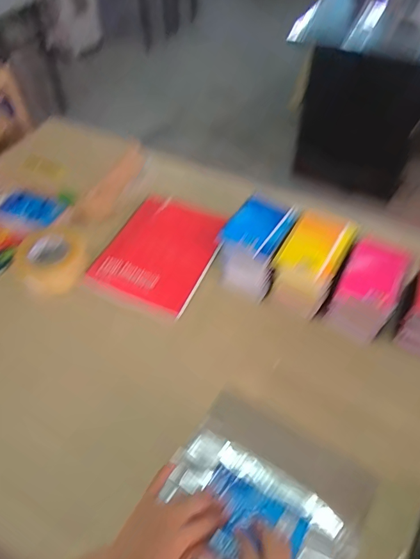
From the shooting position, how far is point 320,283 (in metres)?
0.677

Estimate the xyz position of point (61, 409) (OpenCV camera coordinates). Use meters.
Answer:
(-0.252, 0.220, 0.681)

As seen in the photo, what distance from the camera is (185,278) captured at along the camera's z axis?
2.644ft

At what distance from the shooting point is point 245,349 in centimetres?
79.1

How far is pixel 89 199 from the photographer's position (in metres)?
0.912

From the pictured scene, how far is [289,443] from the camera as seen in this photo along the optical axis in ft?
2.622

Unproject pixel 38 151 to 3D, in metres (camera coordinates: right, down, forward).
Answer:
(-0.400, -0.298, 0.934)

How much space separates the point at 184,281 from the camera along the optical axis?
0.803 metres

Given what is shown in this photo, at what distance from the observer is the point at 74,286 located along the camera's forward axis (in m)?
0.799

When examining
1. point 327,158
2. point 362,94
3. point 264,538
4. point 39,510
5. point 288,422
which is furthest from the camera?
point 327,158

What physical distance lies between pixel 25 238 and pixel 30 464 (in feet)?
1.460

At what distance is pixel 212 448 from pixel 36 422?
0.973 ft

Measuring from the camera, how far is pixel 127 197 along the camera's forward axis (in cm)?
97.0

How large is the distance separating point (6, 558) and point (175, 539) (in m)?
0.409

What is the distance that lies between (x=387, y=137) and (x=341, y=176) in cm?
32.5

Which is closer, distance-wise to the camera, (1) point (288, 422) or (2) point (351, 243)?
(2) point (351, 243)

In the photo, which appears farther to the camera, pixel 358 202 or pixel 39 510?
pixel 358 202

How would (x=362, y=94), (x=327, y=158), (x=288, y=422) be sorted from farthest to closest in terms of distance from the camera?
(x=327, y=158) → (x=362, y=94) → (x=288, y=422)

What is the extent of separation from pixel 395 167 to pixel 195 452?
226.5cm

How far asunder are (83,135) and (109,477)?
75.9 centimetres

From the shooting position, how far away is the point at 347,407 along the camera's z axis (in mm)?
788

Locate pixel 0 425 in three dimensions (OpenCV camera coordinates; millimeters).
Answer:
(-335, 234, 642)

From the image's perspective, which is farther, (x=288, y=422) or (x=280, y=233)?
(x=288, y=422)
